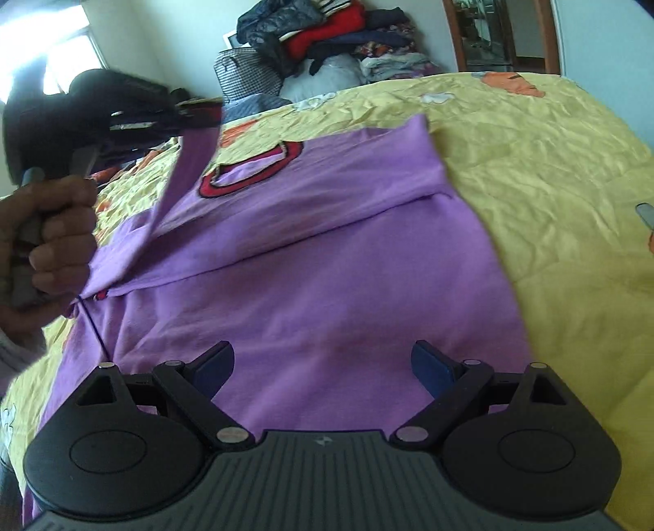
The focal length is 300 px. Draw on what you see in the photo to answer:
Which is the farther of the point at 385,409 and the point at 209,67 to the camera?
the point at 209,67

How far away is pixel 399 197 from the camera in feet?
0.778

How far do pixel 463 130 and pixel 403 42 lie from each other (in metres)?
1.766

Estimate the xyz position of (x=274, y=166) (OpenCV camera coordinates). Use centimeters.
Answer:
(-6.3, -13.9, 37.2)

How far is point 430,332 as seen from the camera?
0.156 metres

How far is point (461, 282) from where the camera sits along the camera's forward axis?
0.169 metres

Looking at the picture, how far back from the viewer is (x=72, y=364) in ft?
0.826

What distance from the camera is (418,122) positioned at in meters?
0.287

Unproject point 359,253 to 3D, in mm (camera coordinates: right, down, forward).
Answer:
(25, -15, 217)

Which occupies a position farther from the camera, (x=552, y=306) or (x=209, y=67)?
(x=209, y=67)

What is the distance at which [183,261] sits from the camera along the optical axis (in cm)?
29.0

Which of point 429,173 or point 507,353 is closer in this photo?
point 507,353

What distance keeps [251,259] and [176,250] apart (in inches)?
4.39

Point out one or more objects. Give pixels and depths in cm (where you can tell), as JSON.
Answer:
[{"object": "dark thread", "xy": [94, 335]}, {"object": "yellow bedspread", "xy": [552, 172], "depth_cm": 20.5}, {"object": "purple sleeve", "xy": [180, 180]}]

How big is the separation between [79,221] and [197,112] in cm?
12.4

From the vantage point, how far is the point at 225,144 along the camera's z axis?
58.2 cm

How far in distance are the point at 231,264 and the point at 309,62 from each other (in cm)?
192.6

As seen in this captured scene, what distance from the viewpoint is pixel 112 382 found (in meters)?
0.069
